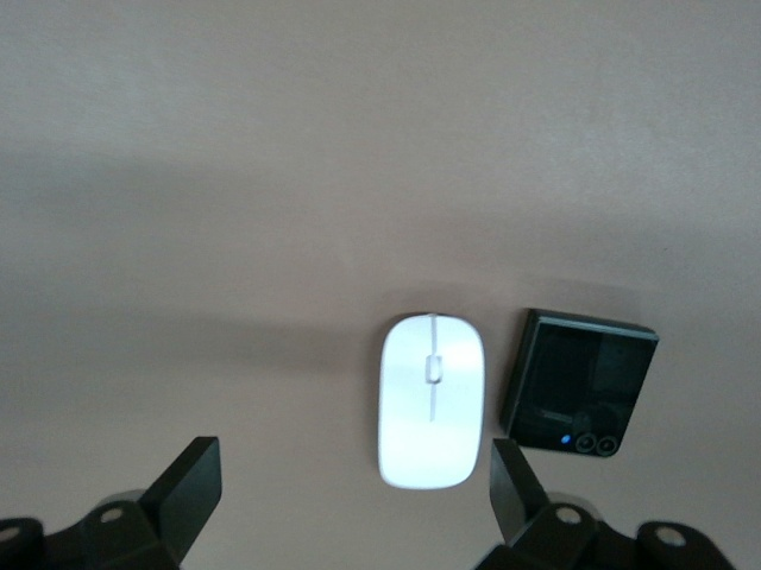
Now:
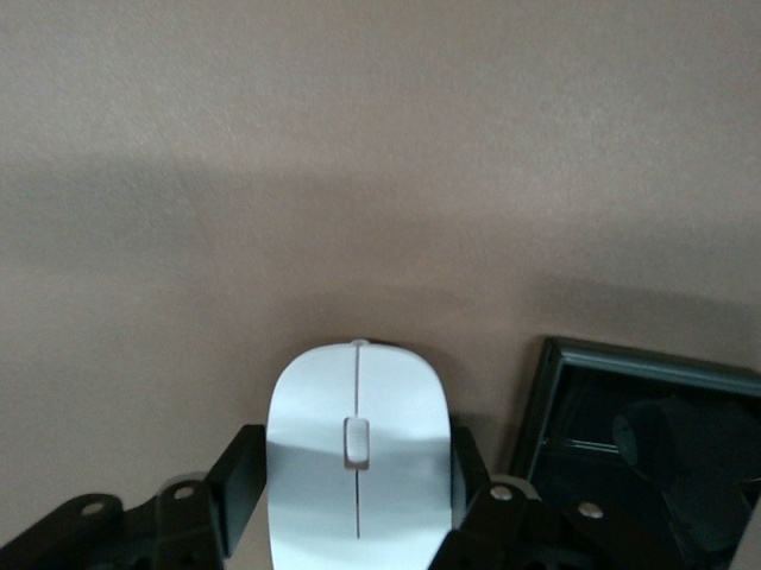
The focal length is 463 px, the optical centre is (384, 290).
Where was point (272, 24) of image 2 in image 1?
[382, 138]
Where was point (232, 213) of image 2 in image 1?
[354, 242]
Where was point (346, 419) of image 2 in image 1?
[428, 356]
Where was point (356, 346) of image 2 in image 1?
[431, 316]
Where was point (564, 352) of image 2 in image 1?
[540, 317]
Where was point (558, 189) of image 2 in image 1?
[537, 228]
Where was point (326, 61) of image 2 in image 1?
[412, 158]
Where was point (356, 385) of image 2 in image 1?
[429, 338]
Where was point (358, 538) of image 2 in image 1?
[431, 421]
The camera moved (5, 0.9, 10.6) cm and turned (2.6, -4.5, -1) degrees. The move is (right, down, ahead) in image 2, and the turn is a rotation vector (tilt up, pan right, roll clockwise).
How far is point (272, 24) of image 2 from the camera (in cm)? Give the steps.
In image 1: (382, 138)
Lens distortion: small
Without the rotation = (382, 138) rotated by (-2.6, 4.5, 1) degrees = (421, 161)
Parallax in x = 421 − 272 = 149 px
Pixels from centre = 421 − 384 = 37 px
Depth = (focal length × move right − pixels from centre × move ahead) ÷ parallax = (463 × 5 − 37 × 10.6) ÷ 149 = (2315 − 392.2) ÷ 149 = 1922.8 ÷ 149 = 12.9 cm
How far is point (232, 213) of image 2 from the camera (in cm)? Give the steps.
In image 1: (354, 242)
Lens distortion: small
Without the rotation = (354, 242) rotated by (-2.6, 4.5, 1) degrees = (391, 263)
Parallax in x = 391 − 232 = 159 px
Pixels from centre = 391 − 384 = 7 px
Depth = (focal length × move right − pixels from centre × move ahead) ÷ parallax = (463 × 5 − 7 × 10.6) ÷ 159 = (2315 − 74.2) ÷ 159 = 2240.8 ÷ 159 = 14.1 cm
